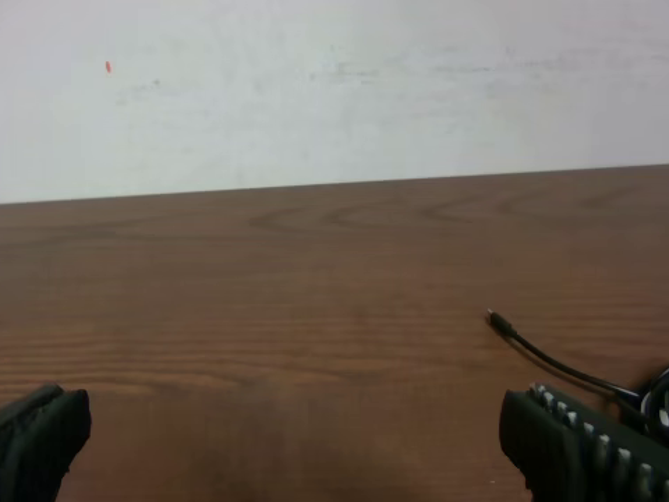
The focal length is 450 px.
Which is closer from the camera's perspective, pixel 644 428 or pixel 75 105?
pixel 644 428

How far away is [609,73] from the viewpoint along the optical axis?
0.595 meters

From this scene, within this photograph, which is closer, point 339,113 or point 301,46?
point 301,46

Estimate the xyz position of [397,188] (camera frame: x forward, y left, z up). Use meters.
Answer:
(0.605, -0.082, 0.082)

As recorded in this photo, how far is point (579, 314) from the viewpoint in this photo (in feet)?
1.269

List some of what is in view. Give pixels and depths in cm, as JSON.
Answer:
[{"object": "white wall", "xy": [294, 84], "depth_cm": 55.2}]

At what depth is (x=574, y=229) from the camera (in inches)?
20.08

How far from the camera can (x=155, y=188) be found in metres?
0.598

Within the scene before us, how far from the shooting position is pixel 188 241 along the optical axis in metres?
0.489

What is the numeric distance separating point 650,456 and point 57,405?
0.102m

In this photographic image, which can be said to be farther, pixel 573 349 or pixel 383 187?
pixel 383 187

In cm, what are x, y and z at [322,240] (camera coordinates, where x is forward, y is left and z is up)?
(49.1, 1.4, 1.1)

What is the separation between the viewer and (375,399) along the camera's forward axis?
30.9 cm

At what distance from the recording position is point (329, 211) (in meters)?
0.550

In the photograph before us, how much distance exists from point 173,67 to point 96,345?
0.343m

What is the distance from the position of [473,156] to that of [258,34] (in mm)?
322

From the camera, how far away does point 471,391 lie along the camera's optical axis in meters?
0.317

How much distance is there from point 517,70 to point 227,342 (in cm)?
48.5
